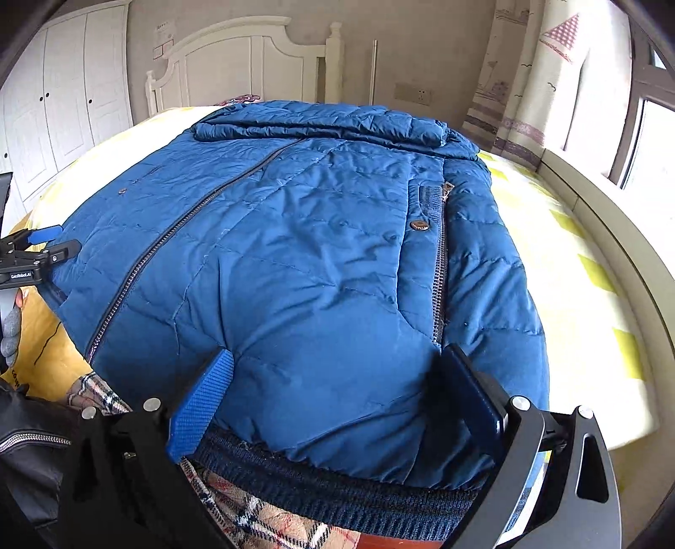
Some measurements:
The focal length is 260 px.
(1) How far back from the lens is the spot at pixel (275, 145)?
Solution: 12 inches
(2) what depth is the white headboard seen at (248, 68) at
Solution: 40 inches
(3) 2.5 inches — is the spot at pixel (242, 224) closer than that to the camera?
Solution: No
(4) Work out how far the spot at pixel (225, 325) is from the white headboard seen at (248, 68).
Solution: 61 inches
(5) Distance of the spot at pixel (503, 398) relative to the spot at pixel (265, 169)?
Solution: 10 inches
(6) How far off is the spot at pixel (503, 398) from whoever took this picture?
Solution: 3 inches
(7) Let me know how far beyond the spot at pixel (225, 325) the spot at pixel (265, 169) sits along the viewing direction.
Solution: 5 inches
